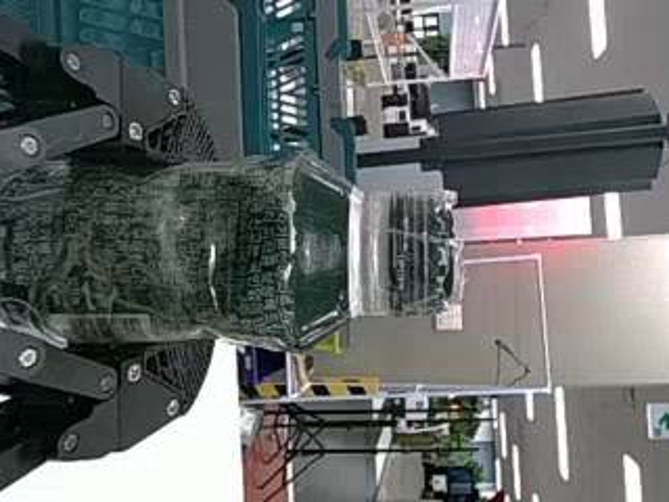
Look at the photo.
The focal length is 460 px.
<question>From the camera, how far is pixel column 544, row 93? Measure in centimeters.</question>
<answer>roughly 532.2 centimeters</answer>
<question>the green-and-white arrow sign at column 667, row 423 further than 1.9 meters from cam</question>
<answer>yes</answer>
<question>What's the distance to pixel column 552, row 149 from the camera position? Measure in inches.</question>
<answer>roughly 54.3 inches</answer>
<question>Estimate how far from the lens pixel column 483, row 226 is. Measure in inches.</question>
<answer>roughly 84.7 inches</answer>
